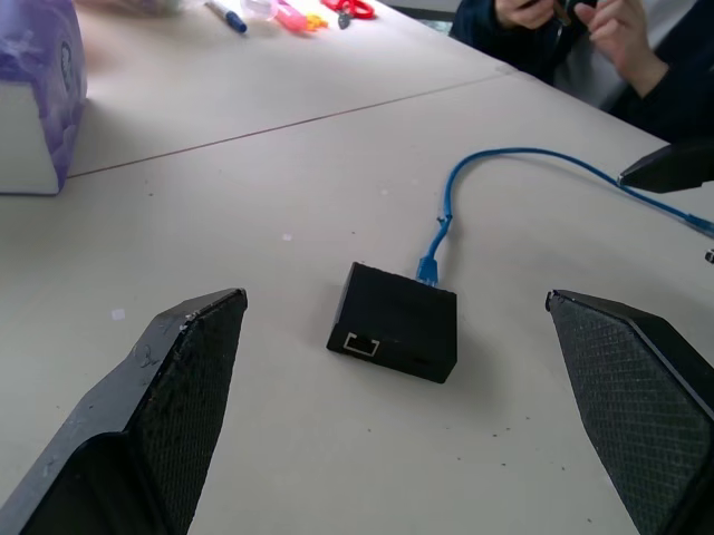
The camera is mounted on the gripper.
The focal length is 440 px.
Teleop here, how wide is the small black box seen at (395, 322) so I can set the jaws? A rough figure will do.

5 centimetres

Can you tell how far the small black box seen at (395, 322) is from the camera? A rough figure will do.

19 centimetres

